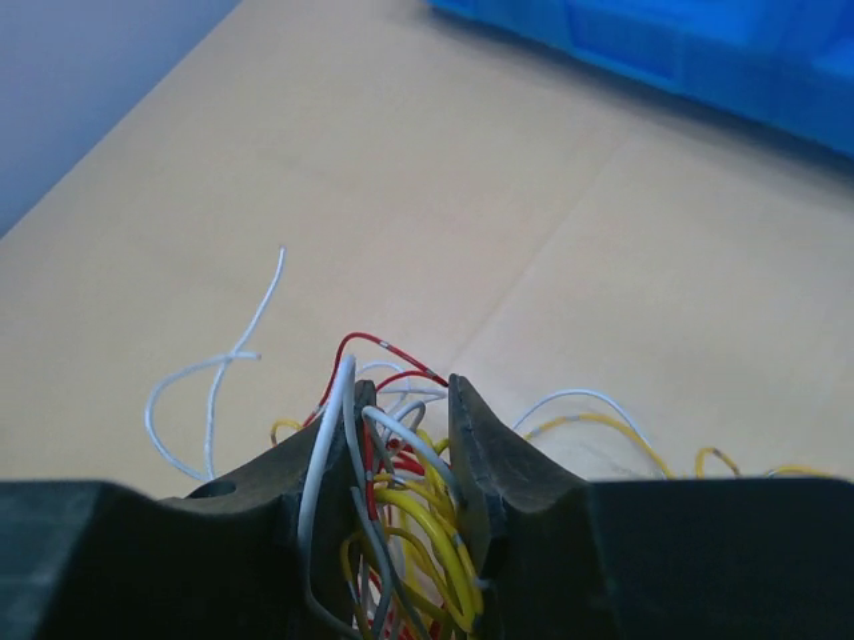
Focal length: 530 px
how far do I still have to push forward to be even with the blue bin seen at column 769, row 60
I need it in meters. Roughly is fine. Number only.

0.12

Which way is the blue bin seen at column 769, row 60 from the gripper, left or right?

right

